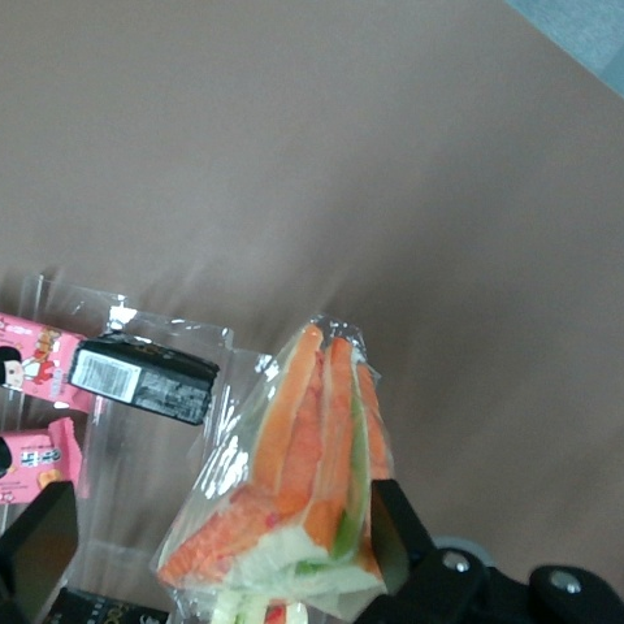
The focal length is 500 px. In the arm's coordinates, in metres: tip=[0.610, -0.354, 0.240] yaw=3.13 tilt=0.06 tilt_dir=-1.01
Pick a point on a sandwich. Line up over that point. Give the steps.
Sandwich: at (291, 482)
Going straight down, the gripper lands at: (235, 452)
Offset right in the picture ≈ 0.020 m
Offset up in the picture ≈ -0.002 m
Picture right, in the arm's axes = (cos(yaw), sin(yaw)) = (cos(3.13), sin(3.13)) = (-1.000, 0.012)
Picture up, in the arm's axes = (-sin(yaw), cos(yaw)) = (-0.012, -1.000)
Move = offset right × picture right + offset up × picture up = 0.020 × (-1.000, 0.012) + (-0.002) × (-0.012, -1.000) = (-0.020, 0.002) m
New position = tip + move = (0.610, -0.354) + (-0.020, 0.002) = (0.590, -0.352) m
Length of the move = √((-0.020)² + 0.002²) = 0.02010 m
Lined up before moving (within 0.02 m)? 0.02010 ≥ 0.02, so no
